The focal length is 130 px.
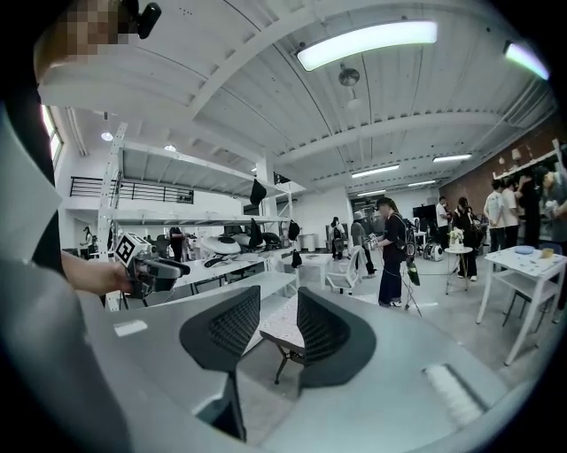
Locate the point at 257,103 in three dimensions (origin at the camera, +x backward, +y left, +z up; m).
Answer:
(-1.382, 0.327, 1.551)

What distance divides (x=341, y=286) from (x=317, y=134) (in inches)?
100.12

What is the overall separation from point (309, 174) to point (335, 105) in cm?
253.1

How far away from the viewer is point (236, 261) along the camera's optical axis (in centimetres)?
113.9

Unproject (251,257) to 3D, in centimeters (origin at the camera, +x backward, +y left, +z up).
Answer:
(-118.9, 28.9, -31.8)

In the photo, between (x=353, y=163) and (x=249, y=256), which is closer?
(x=249, y=256)

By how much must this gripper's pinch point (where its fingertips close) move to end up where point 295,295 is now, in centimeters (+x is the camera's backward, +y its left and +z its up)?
(-102.3, -12.6, -62.2)

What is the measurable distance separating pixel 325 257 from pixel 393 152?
9.923 ft

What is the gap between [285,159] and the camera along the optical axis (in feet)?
8.72

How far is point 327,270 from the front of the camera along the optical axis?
1.95m

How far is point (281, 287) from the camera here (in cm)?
149.0

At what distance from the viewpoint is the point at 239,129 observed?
1833 millimetres

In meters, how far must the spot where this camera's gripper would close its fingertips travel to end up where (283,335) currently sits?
0.82

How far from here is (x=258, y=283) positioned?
63.28 inches

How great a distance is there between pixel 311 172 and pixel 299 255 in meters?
2.85

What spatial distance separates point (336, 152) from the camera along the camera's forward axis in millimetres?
2683

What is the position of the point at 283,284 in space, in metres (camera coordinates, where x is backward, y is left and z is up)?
(-1.573, -0.018, -0.774)

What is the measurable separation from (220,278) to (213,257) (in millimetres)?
868

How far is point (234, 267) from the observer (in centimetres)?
104.0

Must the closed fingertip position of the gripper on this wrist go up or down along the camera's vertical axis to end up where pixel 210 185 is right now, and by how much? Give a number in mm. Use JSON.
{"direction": "up", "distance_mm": 474}

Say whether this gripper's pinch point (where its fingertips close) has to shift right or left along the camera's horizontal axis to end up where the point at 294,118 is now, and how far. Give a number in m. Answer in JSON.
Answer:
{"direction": "right", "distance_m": 0.189}

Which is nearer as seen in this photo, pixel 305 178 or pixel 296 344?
pixel 296 344

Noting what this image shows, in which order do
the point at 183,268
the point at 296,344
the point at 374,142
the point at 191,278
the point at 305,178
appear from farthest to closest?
1. the point at 305,178
2. the point at 374,142
3. the point at 191,278
4. the point at 296,344
5. the point at 183,268

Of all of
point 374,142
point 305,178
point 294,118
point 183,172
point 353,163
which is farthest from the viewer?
point 305,178

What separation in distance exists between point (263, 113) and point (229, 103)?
48.9cm

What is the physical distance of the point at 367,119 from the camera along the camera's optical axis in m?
1.60

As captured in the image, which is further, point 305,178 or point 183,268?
point 305,178
